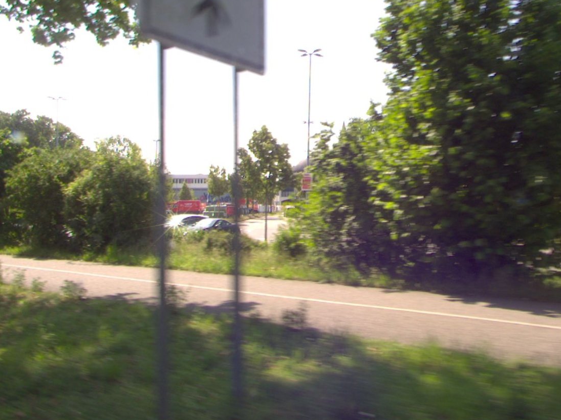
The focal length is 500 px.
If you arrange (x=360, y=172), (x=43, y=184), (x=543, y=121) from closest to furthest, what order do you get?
(x=543, y=121) < (x=360, y=172) < (x=43, y=184)

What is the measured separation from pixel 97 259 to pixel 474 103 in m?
11.5

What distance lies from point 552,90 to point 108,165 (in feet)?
43.1

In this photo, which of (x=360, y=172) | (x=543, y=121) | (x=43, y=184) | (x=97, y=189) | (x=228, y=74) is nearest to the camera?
(x=228, y=74)

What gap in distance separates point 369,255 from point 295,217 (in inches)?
89.1

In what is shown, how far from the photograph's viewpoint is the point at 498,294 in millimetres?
8410

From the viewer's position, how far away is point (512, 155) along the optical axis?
8.47 meters

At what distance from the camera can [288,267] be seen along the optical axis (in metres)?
11.7

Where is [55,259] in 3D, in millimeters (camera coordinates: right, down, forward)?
(-6892, 1481, 16235)

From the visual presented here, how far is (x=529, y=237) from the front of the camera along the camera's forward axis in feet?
28.0

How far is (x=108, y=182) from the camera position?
653 inches

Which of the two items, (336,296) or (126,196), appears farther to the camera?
(126,196)

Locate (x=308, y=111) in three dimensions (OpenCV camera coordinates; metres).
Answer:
(2.06, -6.72, 35.72)

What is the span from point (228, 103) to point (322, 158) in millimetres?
8592

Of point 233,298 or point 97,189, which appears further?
point 97,189

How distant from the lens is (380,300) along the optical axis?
326 inches

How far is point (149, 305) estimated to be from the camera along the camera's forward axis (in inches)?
311

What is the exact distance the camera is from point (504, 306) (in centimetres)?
757

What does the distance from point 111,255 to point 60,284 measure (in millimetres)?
4747

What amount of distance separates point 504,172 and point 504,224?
90 centimetres

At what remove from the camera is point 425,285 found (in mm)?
9396

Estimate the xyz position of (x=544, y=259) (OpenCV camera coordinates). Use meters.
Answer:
(4.84, 0.87, 8.78)

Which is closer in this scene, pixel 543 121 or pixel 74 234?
pixel 543 121
